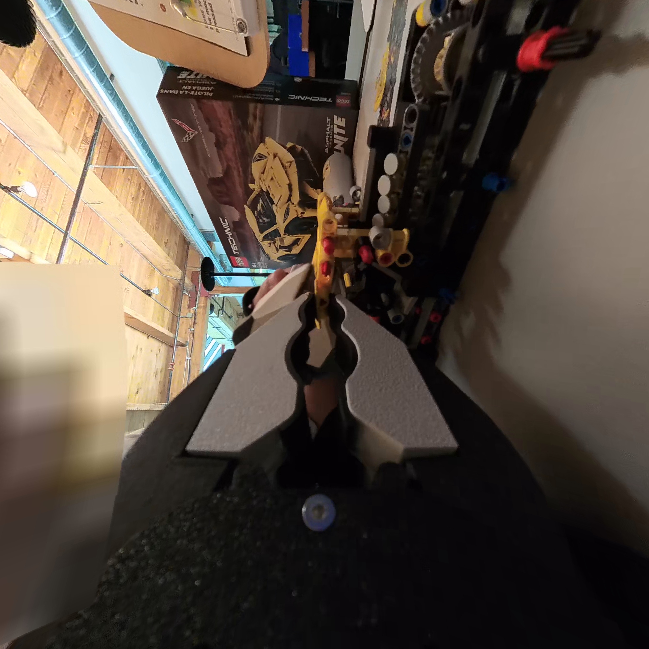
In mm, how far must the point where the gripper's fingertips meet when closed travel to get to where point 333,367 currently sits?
92

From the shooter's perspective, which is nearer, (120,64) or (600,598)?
(600,598)

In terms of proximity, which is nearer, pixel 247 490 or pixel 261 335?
pixel 247 490

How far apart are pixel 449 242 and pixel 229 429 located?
109mm

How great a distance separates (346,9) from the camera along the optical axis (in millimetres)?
1294

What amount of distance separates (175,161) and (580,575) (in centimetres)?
542.9

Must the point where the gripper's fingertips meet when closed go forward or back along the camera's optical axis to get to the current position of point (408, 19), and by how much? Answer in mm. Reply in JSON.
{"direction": "forward", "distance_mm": 32}

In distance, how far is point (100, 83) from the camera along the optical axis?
2.540 m

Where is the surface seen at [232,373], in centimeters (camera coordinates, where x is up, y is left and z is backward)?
(-1.5, 2.9, -8.5)

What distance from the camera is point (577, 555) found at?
72mm

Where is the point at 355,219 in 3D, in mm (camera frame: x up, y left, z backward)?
(52, -15, -135)

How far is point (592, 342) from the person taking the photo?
0.229 feet

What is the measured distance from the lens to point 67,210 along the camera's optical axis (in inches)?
123.24

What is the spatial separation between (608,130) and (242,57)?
40.6 centimetres

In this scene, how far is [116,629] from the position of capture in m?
0.038

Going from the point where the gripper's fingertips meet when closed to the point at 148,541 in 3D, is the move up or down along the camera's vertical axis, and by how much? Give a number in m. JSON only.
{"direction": "down", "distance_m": 0.052}

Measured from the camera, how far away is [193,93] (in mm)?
351

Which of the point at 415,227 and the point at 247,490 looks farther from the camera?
the point at 415,227

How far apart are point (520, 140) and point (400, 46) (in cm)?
18.0

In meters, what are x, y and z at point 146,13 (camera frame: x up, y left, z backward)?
(0.360, 0.207, -0.316)

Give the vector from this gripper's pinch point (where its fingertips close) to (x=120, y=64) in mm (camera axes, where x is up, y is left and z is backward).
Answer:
(2902, 2291, -2902)

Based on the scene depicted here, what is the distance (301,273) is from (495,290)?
0.322 ft

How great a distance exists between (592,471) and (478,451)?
34mm

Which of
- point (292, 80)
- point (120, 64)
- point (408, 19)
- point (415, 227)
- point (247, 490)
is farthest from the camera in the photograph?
point (120, 64)

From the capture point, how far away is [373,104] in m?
0.282

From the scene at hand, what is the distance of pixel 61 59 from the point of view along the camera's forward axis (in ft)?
9.634

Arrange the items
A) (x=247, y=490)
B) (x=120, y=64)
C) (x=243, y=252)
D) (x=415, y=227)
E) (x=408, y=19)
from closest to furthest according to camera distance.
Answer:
(x=247, y=490)
(x=415, y=227)
(x=408, y=19)
(x=243, y=252)
(x=120, y=64)
